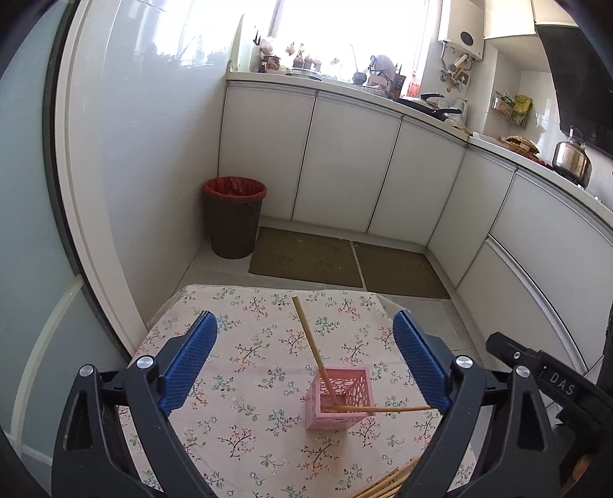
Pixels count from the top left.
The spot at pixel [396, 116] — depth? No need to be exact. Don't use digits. Eighty-nine centimetres
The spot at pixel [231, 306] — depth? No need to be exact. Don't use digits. Forty-six centimetres
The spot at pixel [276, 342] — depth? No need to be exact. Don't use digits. Forty-two centimetres
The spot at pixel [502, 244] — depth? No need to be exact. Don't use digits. Seventy-one centimetres
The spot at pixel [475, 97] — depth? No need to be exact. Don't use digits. One hundred eight centimetres
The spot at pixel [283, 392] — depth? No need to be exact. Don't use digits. Thirty-four centimetres
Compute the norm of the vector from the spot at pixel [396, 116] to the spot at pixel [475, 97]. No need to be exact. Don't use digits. Ninety-three centimetres
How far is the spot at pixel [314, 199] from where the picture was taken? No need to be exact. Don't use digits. One hundred fourteen centimetres
